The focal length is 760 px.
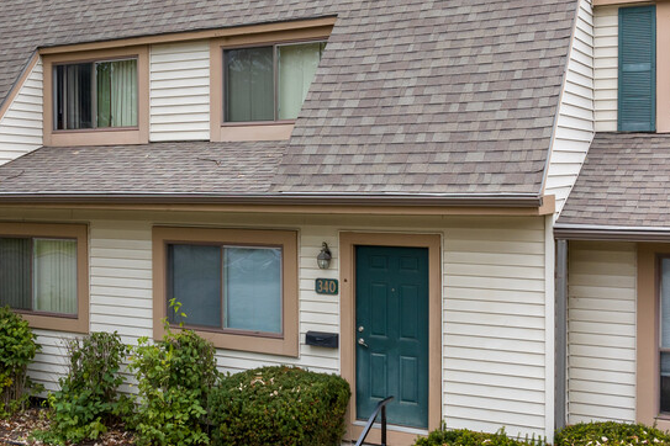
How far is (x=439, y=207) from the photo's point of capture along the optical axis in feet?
24.6

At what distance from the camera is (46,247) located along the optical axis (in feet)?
33.1

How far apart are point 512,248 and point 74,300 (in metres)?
5.70

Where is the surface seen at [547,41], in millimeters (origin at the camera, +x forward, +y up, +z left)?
(8314, 1885, -2152)

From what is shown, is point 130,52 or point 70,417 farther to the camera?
point 130,52

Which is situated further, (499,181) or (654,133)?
(654,133)

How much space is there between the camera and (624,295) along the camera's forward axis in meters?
8.27

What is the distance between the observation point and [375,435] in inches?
327

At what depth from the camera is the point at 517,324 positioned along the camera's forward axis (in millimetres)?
7749

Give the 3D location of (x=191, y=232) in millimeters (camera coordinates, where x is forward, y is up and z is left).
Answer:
(9168, -113, 1753)

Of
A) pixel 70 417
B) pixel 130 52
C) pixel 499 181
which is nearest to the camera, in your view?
pixel 499 181

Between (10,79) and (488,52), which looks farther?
(10,79)

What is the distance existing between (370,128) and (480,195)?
1648 mm

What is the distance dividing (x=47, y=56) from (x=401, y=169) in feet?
21.2

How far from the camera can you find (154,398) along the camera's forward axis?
8361mm

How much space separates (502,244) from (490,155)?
2.91 ft

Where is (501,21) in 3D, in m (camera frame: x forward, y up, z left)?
(8.74, 2.22, -1.79)

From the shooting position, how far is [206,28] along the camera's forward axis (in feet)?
33.3

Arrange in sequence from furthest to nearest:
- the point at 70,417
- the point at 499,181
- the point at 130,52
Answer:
the point at 130,52 → the point at 70,417 → the point at 499,181

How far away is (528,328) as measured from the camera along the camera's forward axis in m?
7.70

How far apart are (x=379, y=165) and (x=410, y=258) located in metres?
1.05

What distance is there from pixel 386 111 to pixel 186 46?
3.45 m

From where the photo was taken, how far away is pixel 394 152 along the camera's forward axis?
8.07 metres
